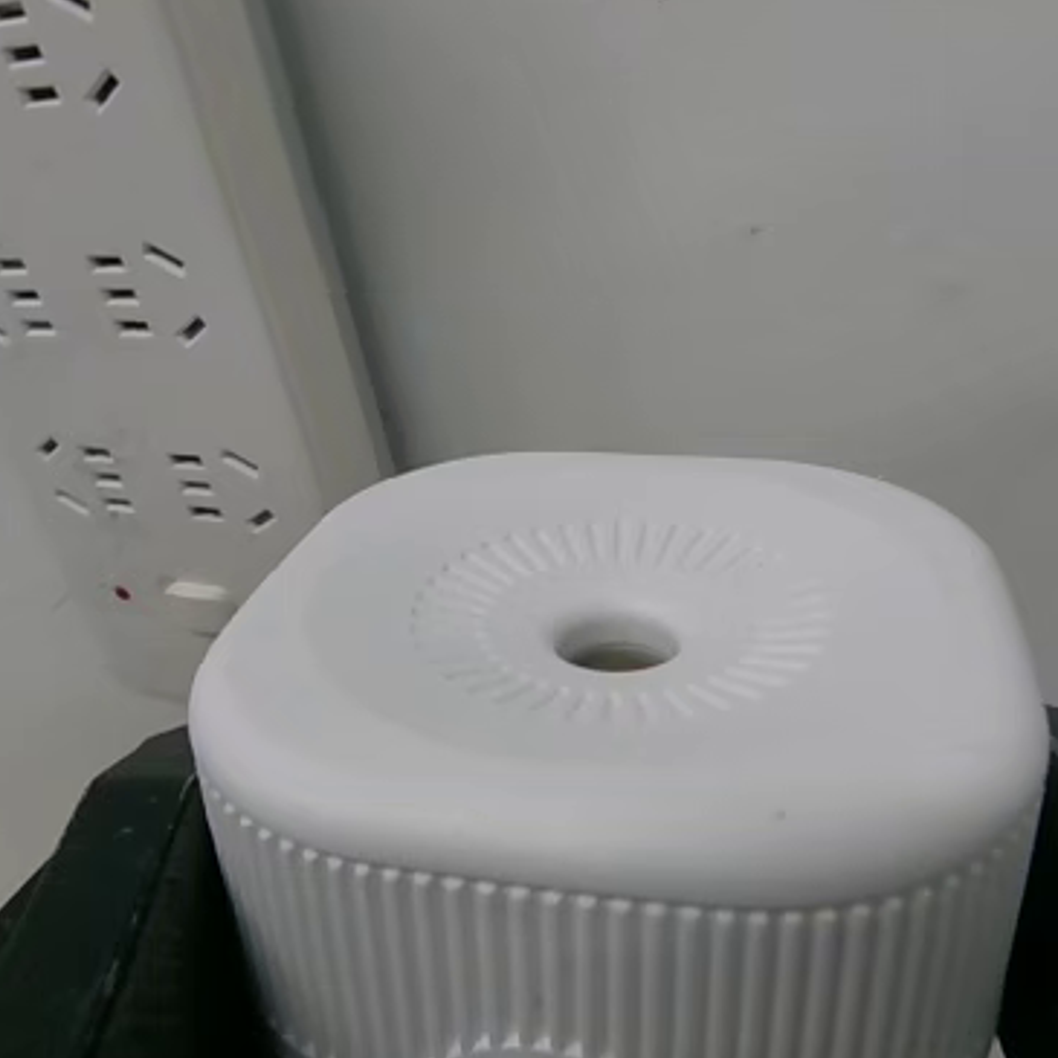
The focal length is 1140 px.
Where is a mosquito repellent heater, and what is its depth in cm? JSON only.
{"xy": [618, 775], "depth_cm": 6.3}
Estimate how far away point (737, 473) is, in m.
0.100
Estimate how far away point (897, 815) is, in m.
0.061
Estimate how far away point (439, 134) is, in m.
0.191
